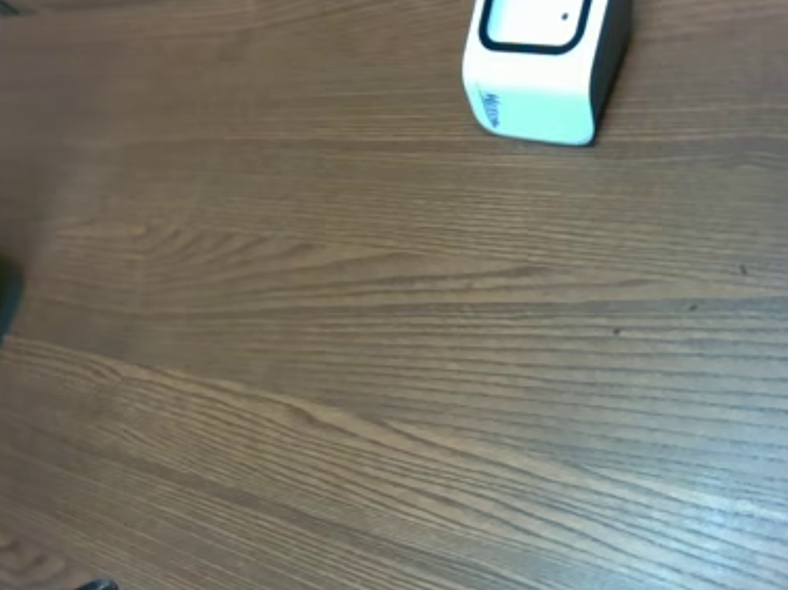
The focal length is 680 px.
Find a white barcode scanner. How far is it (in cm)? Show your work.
Location: (547, 45)
Edges: (463, 69), (616, 69)
Apparent size = 616 - 463 = 153 px
Actual size ≈ 10.1 cm
Distance = focal length × actual size / apparent size = 680 × 10.1 / 153 = 44.9 cm
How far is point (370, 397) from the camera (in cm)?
46.5
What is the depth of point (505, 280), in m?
0.454
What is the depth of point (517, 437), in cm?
41.8
